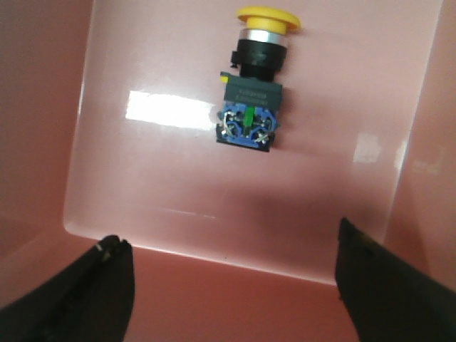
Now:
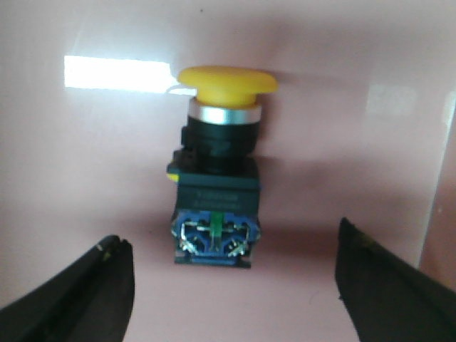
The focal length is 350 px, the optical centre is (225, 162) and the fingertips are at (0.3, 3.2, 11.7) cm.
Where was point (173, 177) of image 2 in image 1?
[223, 79]
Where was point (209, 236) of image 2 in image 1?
[242, 125]
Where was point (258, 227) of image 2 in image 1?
[277, 122]
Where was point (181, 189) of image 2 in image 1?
[228, 86]
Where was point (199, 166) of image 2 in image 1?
[242, 74]
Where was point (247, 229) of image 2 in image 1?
[269, 123]
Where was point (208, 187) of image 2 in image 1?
[247, 87]
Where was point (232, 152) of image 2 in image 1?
[266, 63]
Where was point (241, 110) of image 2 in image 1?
[276, 34]
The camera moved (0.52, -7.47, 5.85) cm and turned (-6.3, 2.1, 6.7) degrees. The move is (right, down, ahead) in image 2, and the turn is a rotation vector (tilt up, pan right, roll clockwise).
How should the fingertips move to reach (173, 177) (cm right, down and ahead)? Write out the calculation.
Match in image 1: (223, 79)
Lens distortion: small
With the camera's turn undone = (223, 79) rotated by (6.3, -2.1, -6.7) degrees = (198, 39)
Shift in y = 39 − 177 = -138 px
Pixels from centre = 39 − 162 = -123 px
Depth = (focal length × move down − pixels from centre × move ahead) / shift = (350 × (-7.47) − (-123) × 5.85) / (-138) = (-2614.5 − (-719.55)) / (-138) = -1894.95 / (-138) = 13.7 cm
Right of the camera = (x − centre x) × depth / focal length = (173 − 225) × 13.7 / 350 = -2.0 cm
Down from the camera = (y − centre y) × depth / focal length = (177 − 162) × 13.7 / 350 = 0.6 cm
From the fingertips = (right, down, depth) − fingertips = (-2.0, 0.6, 13.7) − (0.3, 3.2, 11.7) = (-2.3, -2.6, 2.0) cm
Is that point where the fingertips would close? no
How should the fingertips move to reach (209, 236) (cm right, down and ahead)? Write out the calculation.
Match in image 1: (242, 125)
Lens distortion: small
With the camera's turn undone = (242, 125) rotated by (6.3, -2.1, -6.7) degrees = (223, 85)
Shift in y = 85 − 236 = -151 px
Pixels from centre = 85 − 162 = -77 px
Depth = (focal length × move down − pixels from centre × move ahead) / shift = (350 × (-7.47) − (-77) × 5.85) / (-151) = (-2614.5 − (-450.45)) / (-151) = -2164.05 / (-151) = 14.3 cm
Right of the camera = (x − centre x) × depth / focal length = (209 − 225) × 14.3 / 350 = -0.7 cm
Down from the camera = (y − centre y) × depth / focal length = (236 − 162) × 14.3 / 350 = 3.0 cm
From the fingertips = (right, down, depth) − fingertips = (-0.7, 3.0, 14.3) − (0.3, 3.2, 11.7) = (-1.0, -0.2, 2.6) cm
Is that point where the fingertips would close? no
